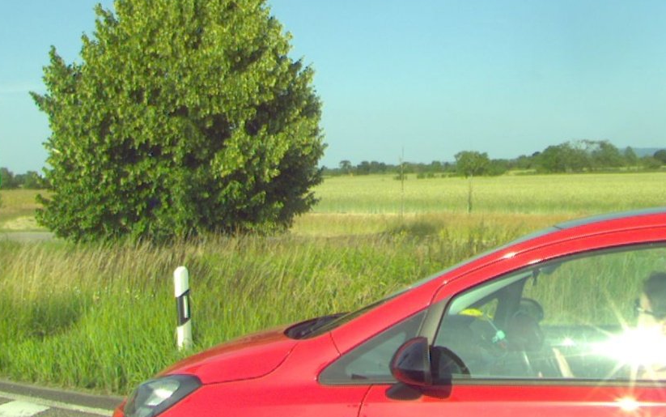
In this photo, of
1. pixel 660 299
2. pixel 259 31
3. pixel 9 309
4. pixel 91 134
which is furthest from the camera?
pixel 259 31

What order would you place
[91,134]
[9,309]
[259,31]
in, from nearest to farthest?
[9,309] < [91,134] < [259,31]

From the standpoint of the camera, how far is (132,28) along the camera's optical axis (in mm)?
17684

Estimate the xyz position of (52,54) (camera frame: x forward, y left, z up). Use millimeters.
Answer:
(17602, 6472, 3413)

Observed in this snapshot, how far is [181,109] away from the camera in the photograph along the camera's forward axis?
1826 centimetres

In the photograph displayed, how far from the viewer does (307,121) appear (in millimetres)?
18214

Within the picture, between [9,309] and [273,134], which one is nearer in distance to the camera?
[9,309]

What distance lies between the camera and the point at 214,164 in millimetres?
16876

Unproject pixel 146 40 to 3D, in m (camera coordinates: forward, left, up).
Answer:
(17.09, 4.14, 3.55)

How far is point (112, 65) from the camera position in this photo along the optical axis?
16.8m

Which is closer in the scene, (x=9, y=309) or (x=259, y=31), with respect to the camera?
(x=9, y=309)

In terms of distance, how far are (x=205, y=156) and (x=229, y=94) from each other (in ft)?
4.63

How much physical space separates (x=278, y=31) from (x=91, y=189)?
5.62 metres

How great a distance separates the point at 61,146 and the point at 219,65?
3848 millimetres

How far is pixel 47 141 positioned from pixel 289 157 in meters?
5.74

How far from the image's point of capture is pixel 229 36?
17.4m

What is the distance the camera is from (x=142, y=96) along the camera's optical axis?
17483 millimetres

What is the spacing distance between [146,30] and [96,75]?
144cm

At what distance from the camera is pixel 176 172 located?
1773cm

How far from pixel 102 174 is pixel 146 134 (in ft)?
4.31

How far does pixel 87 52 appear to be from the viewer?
17.5m

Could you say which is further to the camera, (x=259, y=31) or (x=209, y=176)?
(x=259, y=31)

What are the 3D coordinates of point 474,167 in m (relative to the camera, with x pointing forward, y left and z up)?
(40.52, -6.85, 1.97)
